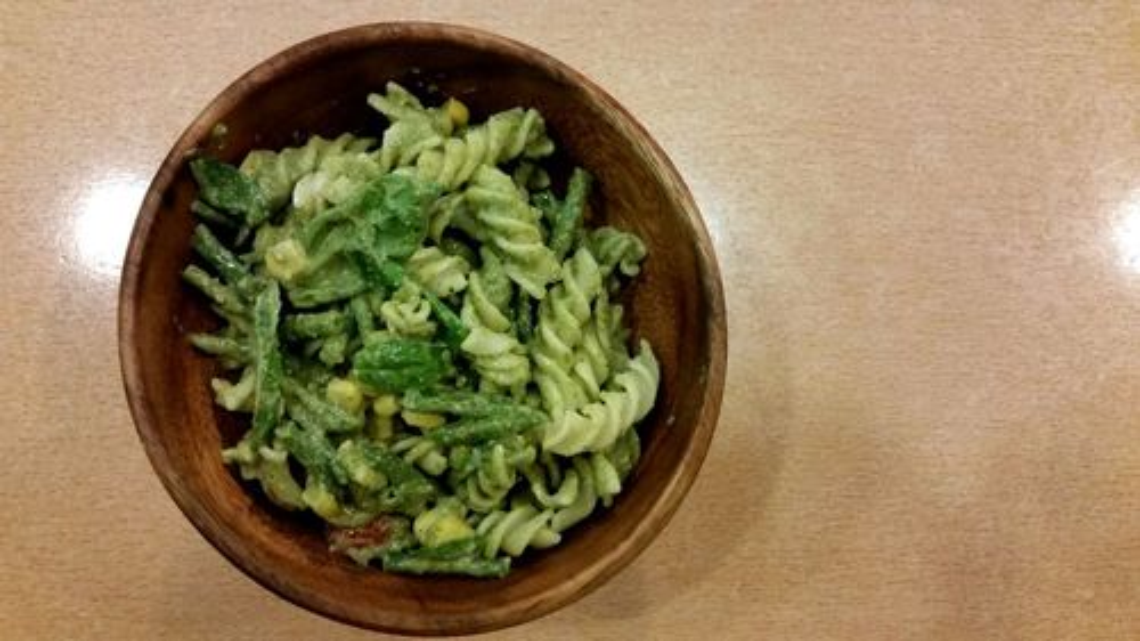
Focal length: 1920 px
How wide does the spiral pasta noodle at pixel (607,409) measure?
It's about 1.0 centimeters across.

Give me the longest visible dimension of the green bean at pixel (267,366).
4.2 centimeters end to end.

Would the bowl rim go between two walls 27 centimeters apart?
Yes.

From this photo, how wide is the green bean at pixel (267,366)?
About 0.8 centimeters.

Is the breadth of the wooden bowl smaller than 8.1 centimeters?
No.

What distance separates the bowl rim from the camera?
Depth: 49.0 centimeters.

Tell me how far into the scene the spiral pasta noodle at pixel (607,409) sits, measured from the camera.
50.6 centimeters, roughly.

